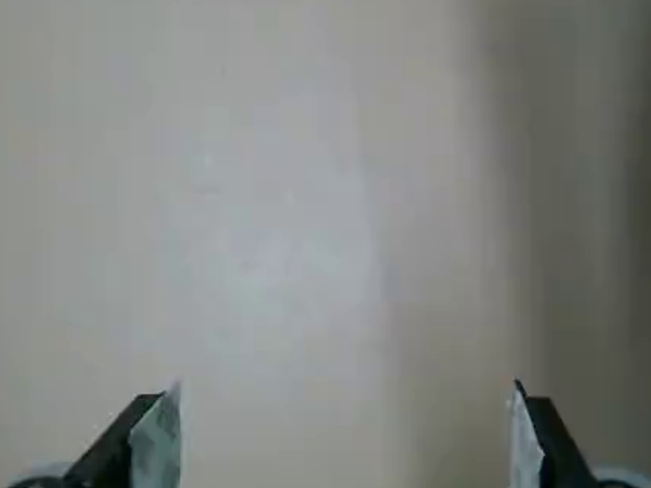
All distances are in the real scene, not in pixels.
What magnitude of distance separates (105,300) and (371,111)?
0.32m

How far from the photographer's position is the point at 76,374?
0.64 metres

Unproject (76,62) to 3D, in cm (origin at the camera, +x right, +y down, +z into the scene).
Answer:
(-22.0, -16.2, 54.1)

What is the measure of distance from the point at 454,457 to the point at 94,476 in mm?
562

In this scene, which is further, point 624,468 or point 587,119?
point 624,468

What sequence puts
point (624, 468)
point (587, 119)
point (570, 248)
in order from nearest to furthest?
1. point (587, 119)
2. point (570, 248)
3. point (624, 468)

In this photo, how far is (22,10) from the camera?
1.750ft

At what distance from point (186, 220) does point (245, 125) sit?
0.11 meters

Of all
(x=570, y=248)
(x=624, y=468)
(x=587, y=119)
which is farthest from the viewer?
(x=624, y=468)

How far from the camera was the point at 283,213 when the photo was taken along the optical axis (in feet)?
1.84

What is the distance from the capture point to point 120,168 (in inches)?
22.28

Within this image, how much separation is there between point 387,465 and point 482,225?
0.27m

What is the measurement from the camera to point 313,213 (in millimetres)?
557

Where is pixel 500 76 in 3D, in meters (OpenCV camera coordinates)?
(0.152, -0.146, 0.499)

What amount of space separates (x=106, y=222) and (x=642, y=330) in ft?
1.71

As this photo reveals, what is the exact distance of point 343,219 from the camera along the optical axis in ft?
1.82

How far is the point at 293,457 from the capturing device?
63.9cm

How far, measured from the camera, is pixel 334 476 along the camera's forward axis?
640mm

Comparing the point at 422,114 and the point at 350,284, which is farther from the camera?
the point at 350,284

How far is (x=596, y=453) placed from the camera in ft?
1.96

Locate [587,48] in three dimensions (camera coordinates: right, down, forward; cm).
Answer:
(22.4, -16.7, 48.4)

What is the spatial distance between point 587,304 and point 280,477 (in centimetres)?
36.3
